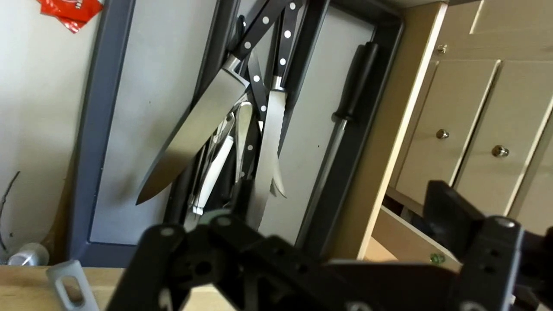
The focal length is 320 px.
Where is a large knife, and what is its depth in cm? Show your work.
Position in the image: (195, 128)
Edge pixels: (202, 94), (227, 112)
Span in pixels = sqrt((227 - 202)^2 + (112 - 94)^2) = 31 px
True span ≈ 3.7 cm
Depth = focal length * true span / span in pixels = 320 * 3.7 / 31 = 38.2 cm
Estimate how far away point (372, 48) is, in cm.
43.4
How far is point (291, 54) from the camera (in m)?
0.43
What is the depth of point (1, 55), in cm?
33.3
